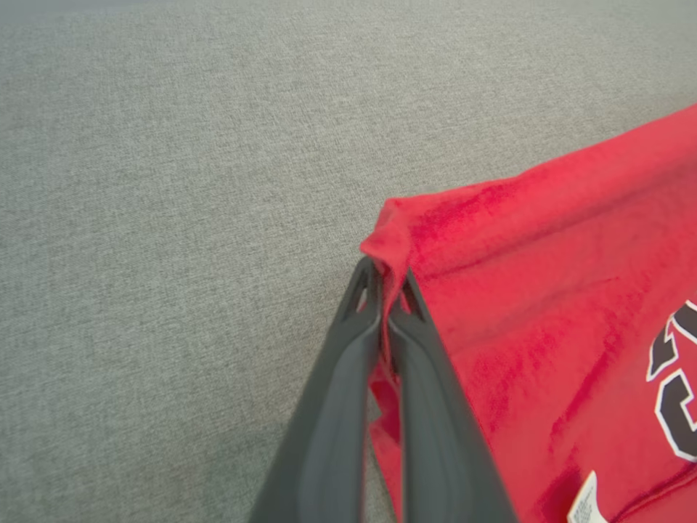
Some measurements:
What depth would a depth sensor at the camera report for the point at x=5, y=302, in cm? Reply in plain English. 15 cm or so.
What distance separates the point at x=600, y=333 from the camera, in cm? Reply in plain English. That's 17 cm.
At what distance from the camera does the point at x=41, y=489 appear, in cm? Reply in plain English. Looks like 13 cm.
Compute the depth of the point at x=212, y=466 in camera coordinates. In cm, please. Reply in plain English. 13 cm, roughly.
